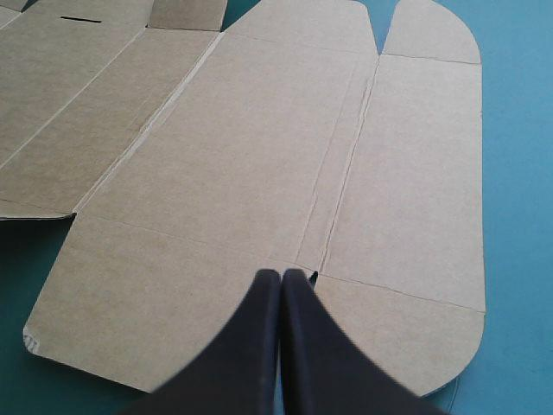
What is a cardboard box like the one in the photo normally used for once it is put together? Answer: It is normally used for holding, storing or shipping things.
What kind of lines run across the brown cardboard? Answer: Straight fold creases run across the cardboard.
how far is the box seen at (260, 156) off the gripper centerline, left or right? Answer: left 0.6 inches
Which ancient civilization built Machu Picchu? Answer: The Inca built Machu Picchu.
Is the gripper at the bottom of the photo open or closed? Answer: The gripper looks closed, with its two fingers together.
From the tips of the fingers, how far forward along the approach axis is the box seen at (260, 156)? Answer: 9.3 inches
